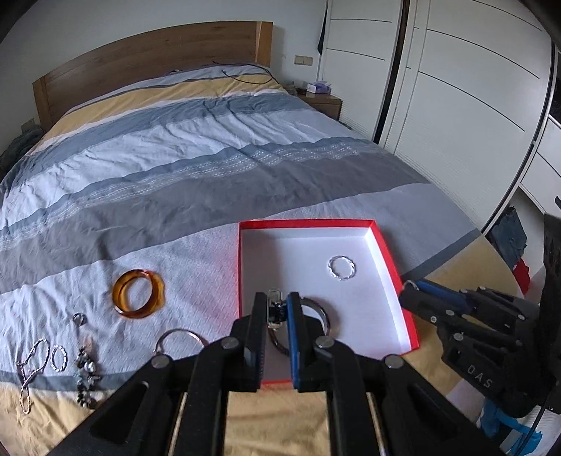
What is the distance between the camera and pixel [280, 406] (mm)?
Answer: Pixel [280, 406] sits about 179 mm away.
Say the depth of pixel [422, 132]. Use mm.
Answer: The depth is 1026 mm.
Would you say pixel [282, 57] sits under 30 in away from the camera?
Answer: No.
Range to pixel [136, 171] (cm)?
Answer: Its depth is about 45.6 cm.
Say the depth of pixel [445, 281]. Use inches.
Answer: The depth is 11.8 in.
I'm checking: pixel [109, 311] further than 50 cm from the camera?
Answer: No.
